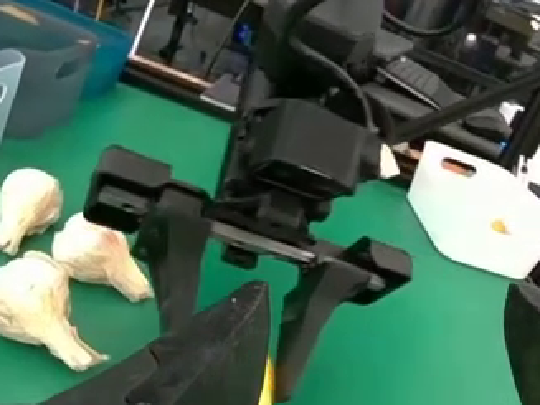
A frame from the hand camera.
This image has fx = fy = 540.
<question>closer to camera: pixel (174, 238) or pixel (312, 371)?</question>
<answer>Pixel (174, 238)</answer>
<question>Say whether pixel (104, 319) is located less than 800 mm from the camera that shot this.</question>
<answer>Yes</answer>
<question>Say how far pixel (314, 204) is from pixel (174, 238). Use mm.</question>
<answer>78 mm</answer>
